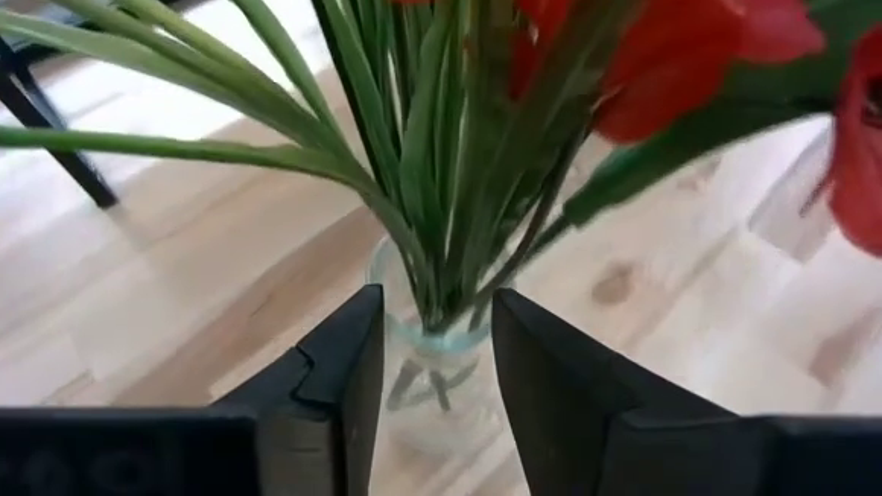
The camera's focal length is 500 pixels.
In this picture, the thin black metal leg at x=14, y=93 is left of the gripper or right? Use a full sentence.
Relative to the gripper, the thin black metal leg at x=14, y=93 is on the left.
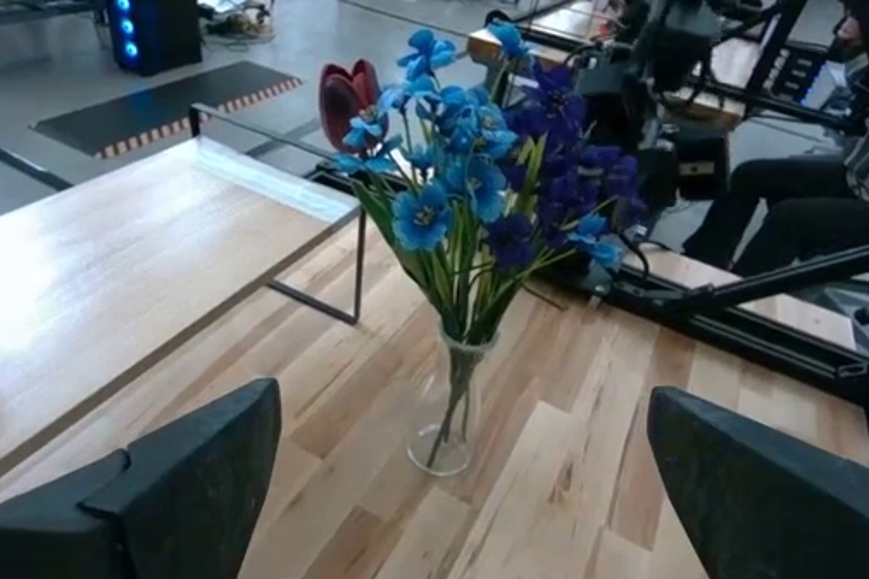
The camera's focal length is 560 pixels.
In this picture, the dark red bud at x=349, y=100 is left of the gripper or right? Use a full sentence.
Relative to the gripper, the dark red bud at x=349, y=100 is on the left.
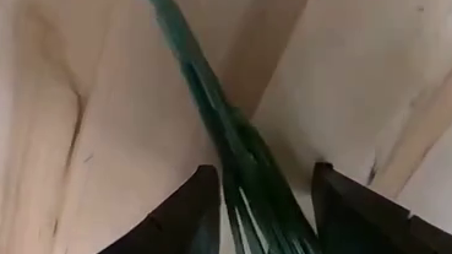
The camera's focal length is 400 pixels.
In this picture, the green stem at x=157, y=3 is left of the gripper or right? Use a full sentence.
Relative to the gripper, the green stem at x=157, y=3 is on the left.
